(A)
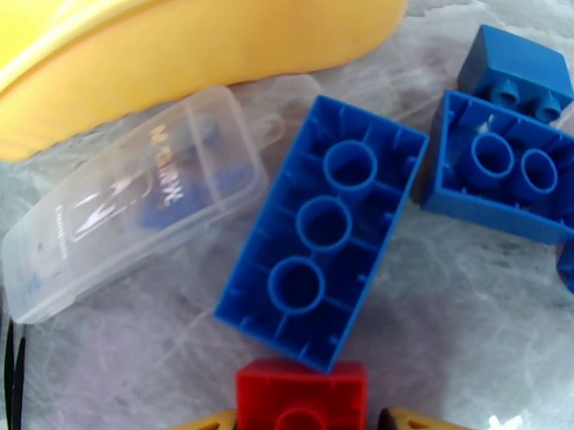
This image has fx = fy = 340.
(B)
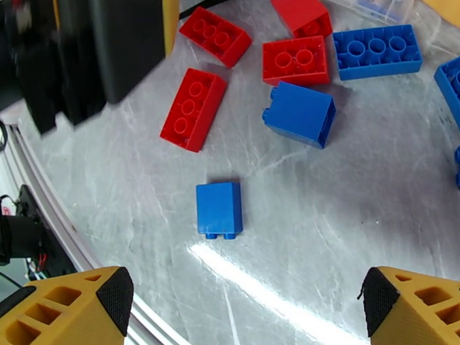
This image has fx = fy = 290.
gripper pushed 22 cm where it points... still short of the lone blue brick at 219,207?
no
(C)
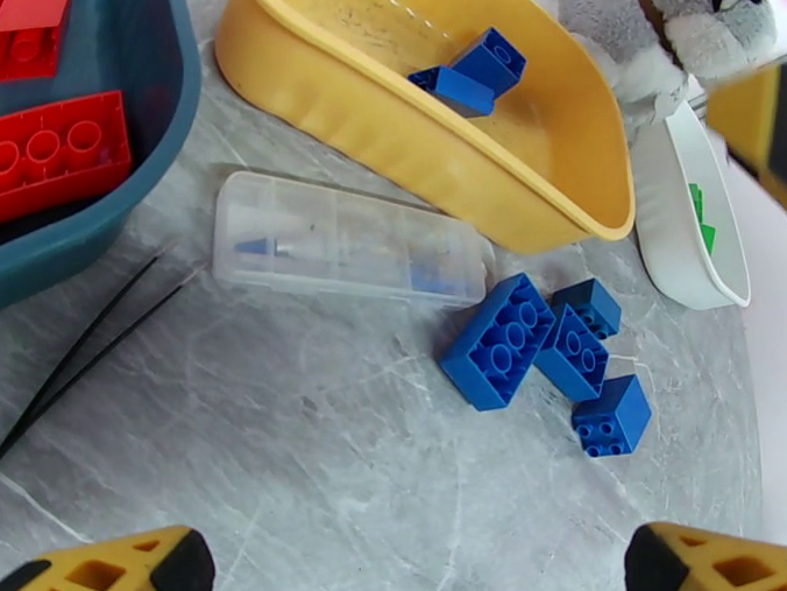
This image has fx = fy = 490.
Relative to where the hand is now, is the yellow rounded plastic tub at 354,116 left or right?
left
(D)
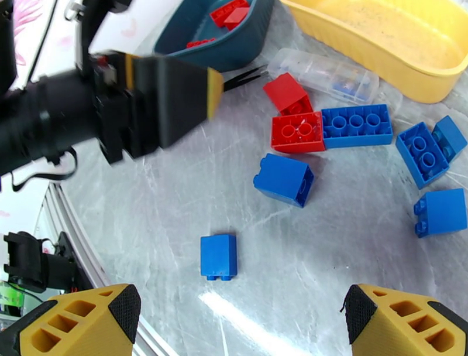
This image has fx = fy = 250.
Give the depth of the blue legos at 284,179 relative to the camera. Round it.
about 20 cm
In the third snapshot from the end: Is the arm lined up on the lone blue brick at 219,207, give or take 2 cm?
no
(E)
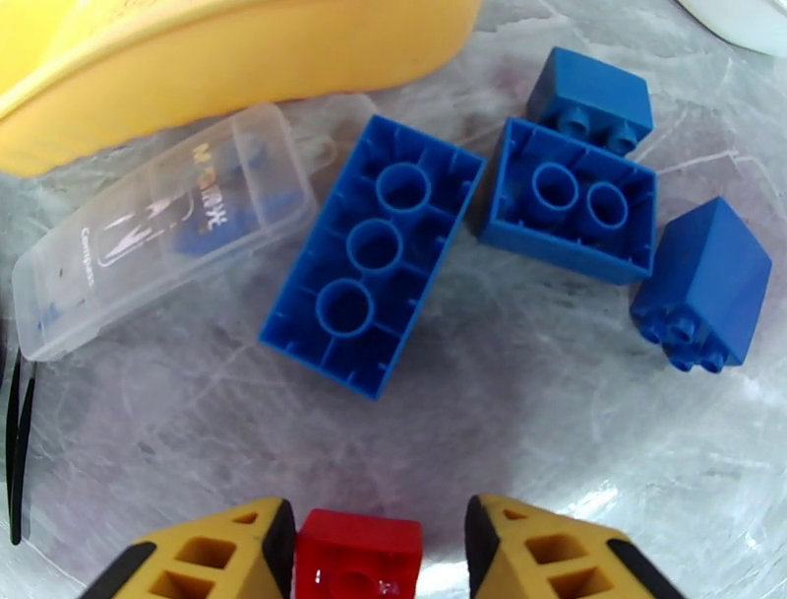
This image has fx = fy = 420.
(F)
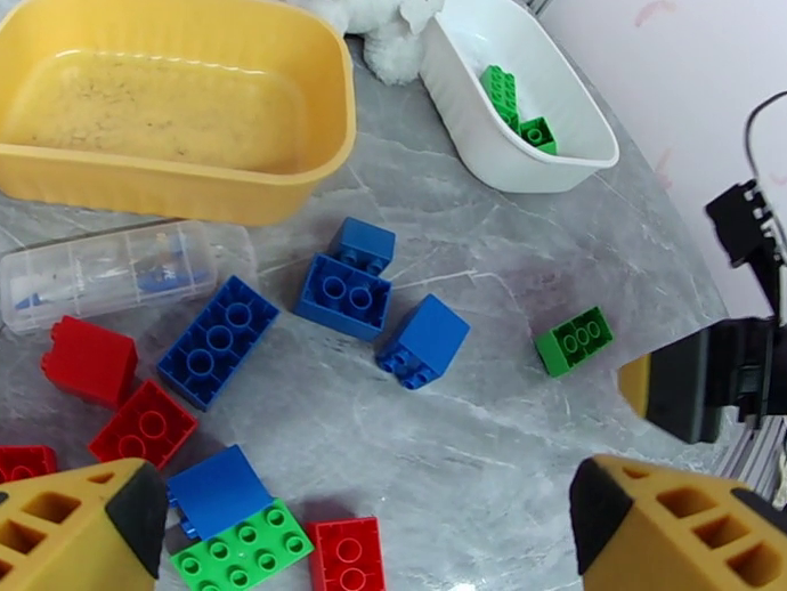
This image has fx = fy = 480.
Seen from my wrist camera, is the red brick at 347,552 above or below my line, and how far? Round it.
down by 14 cm
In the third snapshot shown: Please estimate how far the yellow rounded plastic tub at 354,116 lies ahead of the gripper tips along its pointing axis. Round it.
about 14 cm
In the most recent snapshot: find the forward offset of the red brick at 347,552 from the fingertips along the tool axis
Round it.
about 5 cm
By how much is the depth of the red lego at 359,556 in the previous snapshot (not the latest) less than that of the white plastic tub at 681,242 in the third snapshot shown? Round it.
26 cm
